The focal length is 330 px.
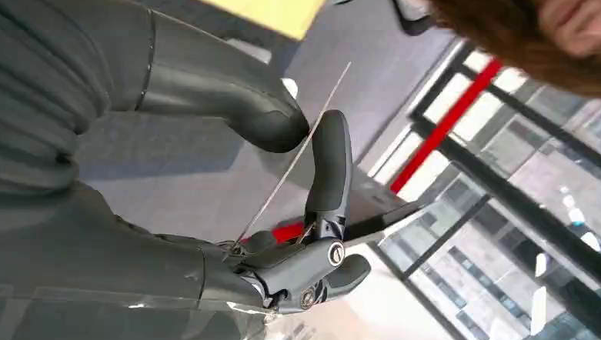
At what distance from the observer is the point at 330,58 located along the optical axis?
2121mm

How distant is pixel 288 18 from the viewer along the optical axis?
22.03 inches

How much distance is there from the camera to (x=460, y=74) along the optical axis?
10.794 feet

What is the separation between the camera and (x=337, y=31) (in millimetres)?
1980

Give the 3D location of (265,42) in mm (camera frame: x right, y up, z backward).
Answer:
(-177, 640, -1670)

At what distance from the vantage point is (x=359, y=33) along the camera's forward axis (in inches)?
84.22

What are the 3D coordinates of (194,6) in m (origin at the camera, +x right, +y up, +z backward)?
(-0.418, 0.645, -1.308)

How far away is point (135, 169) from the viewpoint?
5.850 feet

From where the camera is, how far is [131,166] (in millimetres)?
1756

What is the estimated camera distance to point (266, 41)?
5.494 ft

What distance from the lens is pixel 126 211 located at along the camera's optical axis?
1.982 metres

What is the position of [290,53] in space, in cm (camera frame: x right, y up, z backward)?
(-5.5, 64.8, -184.5)

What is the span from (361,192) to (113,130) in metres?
1.160
